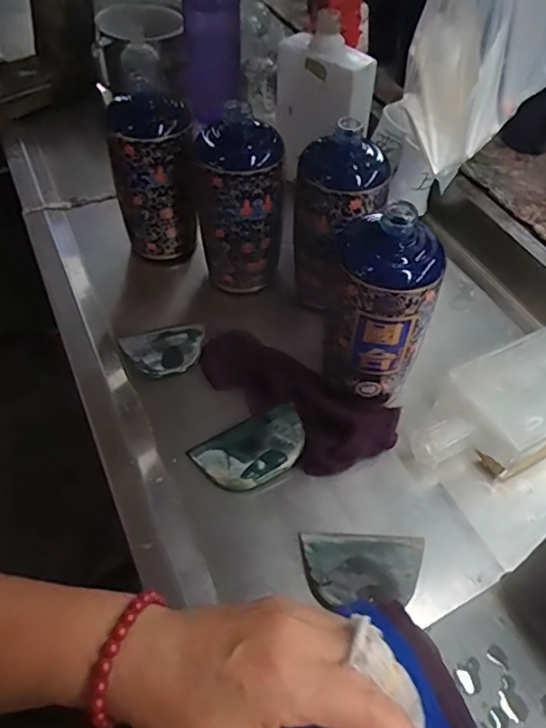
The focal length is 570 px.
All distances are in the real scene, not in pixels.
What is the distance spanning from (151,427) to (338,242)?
229mm

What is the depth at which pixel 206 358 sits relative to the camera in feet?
1.78

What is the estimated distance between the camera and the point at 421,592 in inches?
16.66

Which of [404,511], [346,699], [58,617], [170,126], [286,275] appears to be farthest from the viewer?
[286,275]

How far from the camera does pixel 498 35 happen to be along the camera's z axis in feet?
1.42

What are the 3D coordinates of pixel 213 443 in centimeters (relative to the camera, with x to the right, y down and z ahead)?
(-4.9, 6.5, 48.8)

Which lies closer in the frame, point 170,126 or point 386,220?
point 386,220

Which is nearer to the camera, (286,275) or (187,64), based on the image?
(286,275)

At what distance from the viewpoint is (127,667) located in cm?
28.4

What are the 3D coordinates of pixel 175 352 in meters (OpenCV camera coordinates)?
(-0.090, -0.012, 0.539)

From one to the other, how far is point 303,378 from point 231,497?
115 mm

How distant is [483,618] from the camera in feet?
1.31

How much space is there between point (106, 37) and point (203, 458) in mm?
644

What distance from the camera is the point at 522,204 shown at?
65.7 centimetres

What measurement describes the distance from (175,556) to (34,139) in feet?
2.20

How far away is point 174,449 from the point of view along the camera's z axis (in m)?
0.49

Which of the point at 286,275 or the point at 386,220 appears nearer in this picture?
the point at 386,220

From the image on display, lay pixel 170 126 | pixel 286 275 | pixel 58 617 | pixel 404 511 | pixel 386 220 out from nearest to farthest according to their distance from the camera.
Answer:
pixel 58 617 < pixel 386 220 < pixel 404 511 < pixel 170 126 < pixel 286 275

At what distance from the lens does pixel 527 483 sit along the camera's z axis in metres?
0.47

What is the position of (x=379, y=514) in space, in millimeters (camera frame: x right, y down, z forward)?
(85, 118, 463)

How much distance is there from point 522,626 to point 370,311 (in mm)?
236

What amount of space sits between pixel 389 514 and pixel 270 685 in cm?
22.8

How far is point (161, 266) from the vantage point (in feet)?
2.08
